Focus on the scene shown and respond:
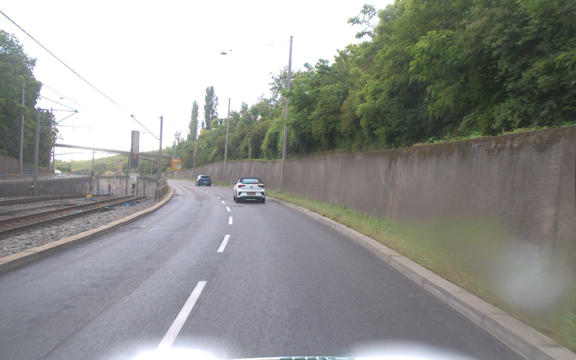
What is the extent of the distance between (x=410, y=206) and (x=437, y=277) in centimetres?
585

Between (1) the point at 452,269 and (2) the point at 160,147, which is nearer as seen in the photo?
(1) the point at 452,269

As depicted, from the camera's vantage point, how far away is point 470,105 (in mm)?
14526

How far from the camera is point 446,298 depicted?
630 centimetres

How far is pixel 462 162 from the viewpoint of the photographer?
388 inches

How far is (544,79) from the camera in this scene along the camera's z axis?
8939mm

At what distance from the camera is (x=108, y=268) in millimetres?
8443

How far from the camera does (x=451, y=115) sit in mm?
15335

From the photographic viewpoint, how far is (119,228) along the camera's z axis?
1429cm

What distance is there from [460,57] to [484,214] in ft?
16.4

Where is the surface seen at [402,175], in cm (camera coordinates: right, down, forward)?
(312, -5, 1382)

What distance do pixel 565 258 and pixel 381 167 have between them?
978 cm

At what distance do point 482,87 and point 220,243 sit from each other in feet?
25.9

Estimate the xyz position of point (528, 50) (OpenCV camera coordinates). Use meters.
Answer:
(5.00, -2.57, 10.30)

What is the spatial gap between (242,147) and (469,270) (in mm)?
56750

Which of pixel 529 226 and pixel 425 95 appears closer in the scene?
pixel 529 226

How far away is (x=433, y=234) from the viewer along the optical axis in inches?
409

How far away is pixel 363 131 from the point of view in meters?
23.3

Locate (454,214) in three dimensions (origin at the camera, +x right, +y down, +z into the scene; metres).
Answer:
(3.32, 0.74, 9.94)

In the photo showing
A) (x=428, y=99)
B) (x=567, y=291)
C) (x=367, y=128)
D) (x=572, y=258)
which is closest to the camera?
(x=567, y=291)

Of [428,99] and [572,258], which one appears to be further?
[428,99]

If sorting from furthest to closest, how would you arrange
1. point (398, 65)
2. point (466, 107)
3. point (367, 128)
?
point (367, 128)
point (398, 65)
point (466, 107)

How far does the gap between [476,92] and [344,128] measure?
1405 centimetres
